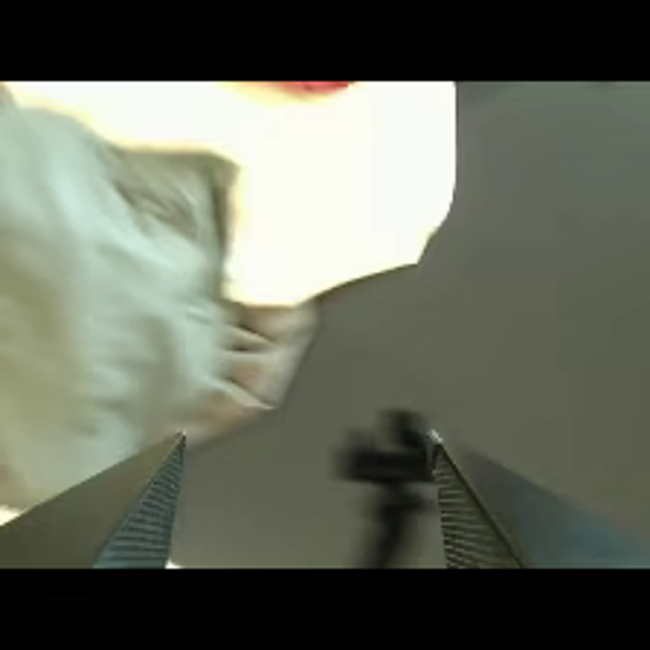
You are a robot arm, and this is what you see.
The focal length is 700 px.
How far is the spot at pixel (384, 251) to the spot at pixel (413, 404)?
[1] 6 cm
[2] 12 cm
2
Camera-to-spot at pixel (413, 404) range?
[1] 27 cm
[2] 102 cm
[3] 52 cm
[4] 199 cm
3
what is distance of the spot at pixel (303, 445) to the camera
[1] 237 cm
[2] 111 cm
[3] 52 cm
[4] 25 cm
3
How far into the scene is the spot at pixel (352, 332), counting from the camera?
[1] 26 cm
[2] 13 cm
[3] 54 cm
3
please estimate depth for the spot at pixel (526, 265)
[1] 100 cm
[2] 52 cm
2
